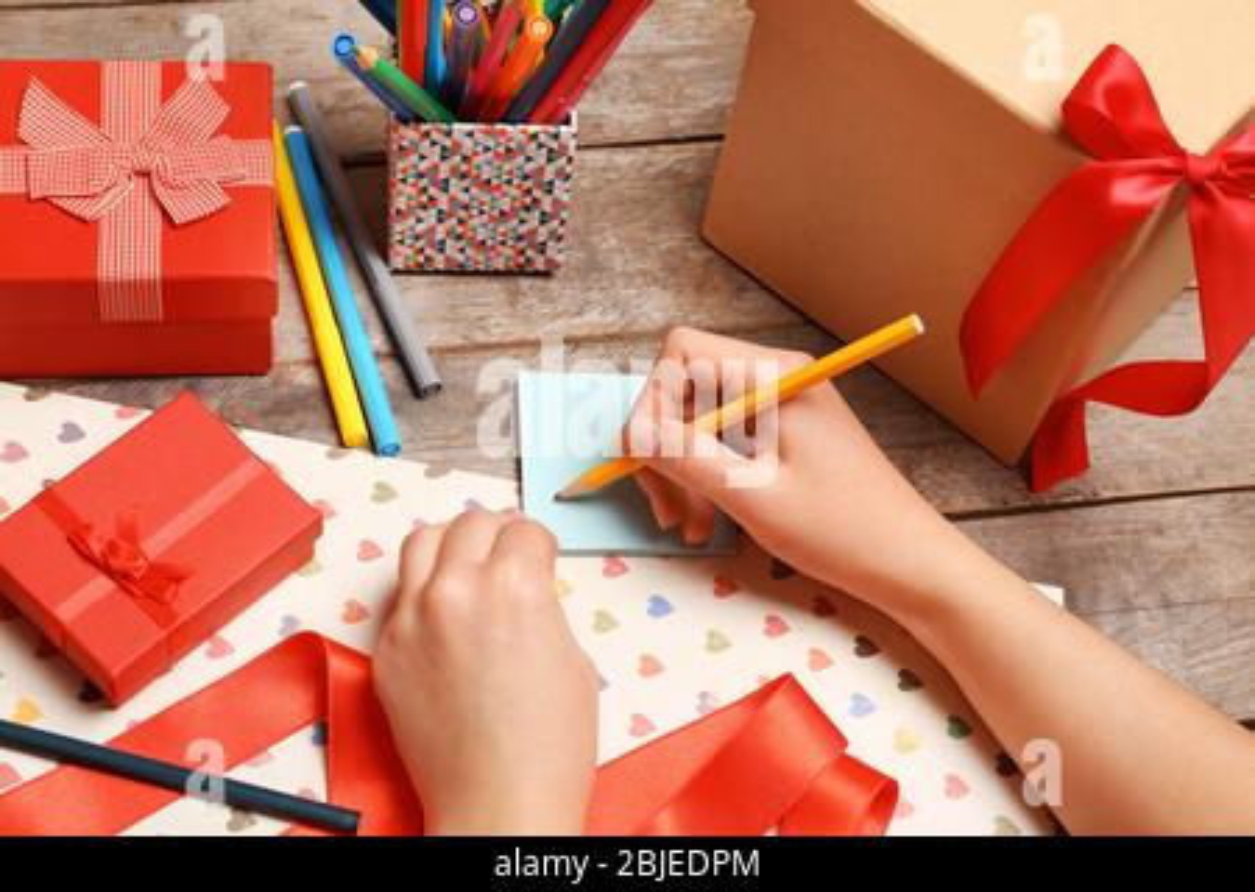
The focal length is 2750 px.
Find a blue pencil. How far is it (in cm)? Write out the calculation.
Pixel: (344, 299)
Opposite edges: (291, 126), (391, 452)
Size in the image = sqrt((391 - 291)^2 + (452 - 126)^2) = 341 px
True size ≈ 15.0 cm
Distance = focal length * true size / size in the image = 2750 * 15.0 / 341 = 121.0 cm
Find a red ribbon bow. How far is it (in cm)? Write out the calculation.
Pixel: (132, 564)
Opposite edges: (82, 525), (174, 611)
Size in the image = sqrt((174 - 82)^2 + (611 - 525)^2) = 126 px
True size ≈ 5.1 cm
Distance = focal length * true size / size in the image = 2750 * 5.1 / 126 = 111.3 cm
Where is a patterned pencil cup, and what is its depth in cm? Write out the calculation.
Pixel: (478, 196)
Opposite edges: (389, 204), (570, 188)
Size in the image = sqrt((570 - 389)^2 + (204 - 188)^2) = 182 px
True size ≈ 8.1 cm
Distance = focal length * true size / size in the image = 2750 * 8.1 / 182 = 122.4 cm
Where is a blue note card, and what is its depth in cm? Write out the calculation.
Pixel: (581, 447)
Opposite edges: (525, 372), (651, 553)
Size in the image = sqrt((651 - 525)^2 + (553 - 372)^2) = 221 px
True size ≈ 9.6 cm
Distance = focal length * true size / size in the image = 2750 * 9.6 / 221 = 119.5 cm
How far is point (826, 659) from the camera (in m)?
1.17
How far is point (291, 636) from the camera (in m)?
1.14
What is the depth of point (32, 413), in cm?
117.7
